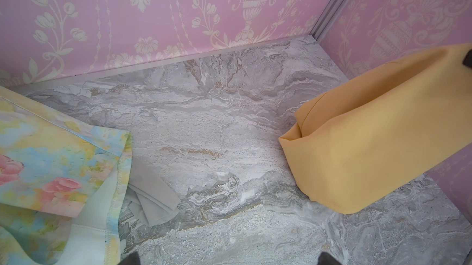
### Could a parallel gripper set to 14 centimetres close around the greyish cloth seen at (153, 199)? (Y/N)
Y

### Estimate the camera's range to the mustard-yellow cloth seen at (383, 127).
Its depth is about 26.3 centimetres.

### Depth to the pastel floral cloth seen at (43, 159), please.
The pastel floral cloth seen at (43, 159) sits about 22.1 centimetres away.

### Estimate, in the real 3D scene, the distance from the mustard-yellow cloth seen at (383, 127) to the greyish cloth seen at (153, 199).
Estimated: 35.9 centimetres.

